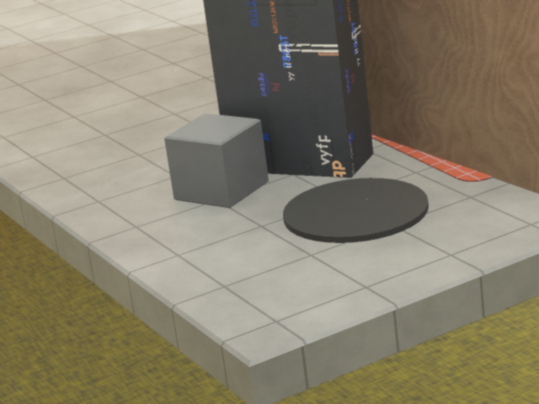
the depth at the surface at 531,307? Answer in cm. Answer in JSON.
=> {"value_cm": 215.7}
How far away from the viewer does the coaster seen at 355,210 sit? Answer in cm. Answer in JSON.
=> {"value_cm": 92.1}
Which sits further from the lens, the surface at 99,73 or the cube seen at 216,160? Answer in JSON.
=> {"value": "surface at 99,73"}
Estimate the camera's range to the surface at 140,348. Answer in cm. Answer in JSON.
=> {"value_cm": 219.0}
Looking at this photo, what's the depth of the surface at 378,94? Answer in cm. Answer in JSON.
=> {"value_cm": 102.3}
Estimate the extra distance from the camera to the surface at 215,384 compared with the surface at 386,59. Answer in cm. Answer in JSON.
=> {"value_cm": 106.3}
